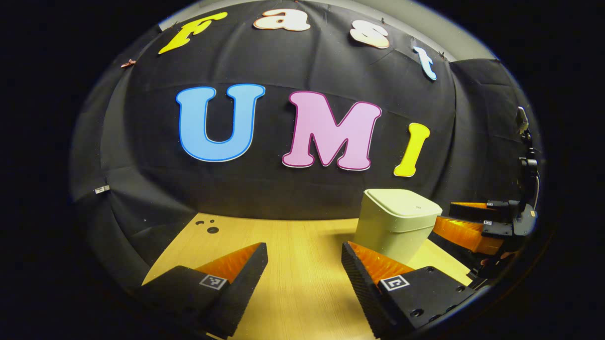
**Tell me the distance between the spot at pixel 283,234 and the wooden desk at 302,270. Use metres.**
Roughly 0.223 m.

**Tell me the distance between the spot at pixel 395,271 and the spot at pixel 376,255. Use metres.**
Roughly 0.031 m.

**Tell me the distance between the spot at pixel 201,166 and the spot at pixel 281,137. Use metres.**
Roughly 0.325 m.

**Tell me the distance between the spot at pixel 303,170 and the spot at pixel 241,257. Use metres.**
Roughly 0.489 m.

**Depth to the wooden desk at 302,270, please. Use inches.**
Roughly 16.5 in.

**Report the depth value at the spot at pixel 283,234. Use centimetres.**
Roughly 61.9 cm.

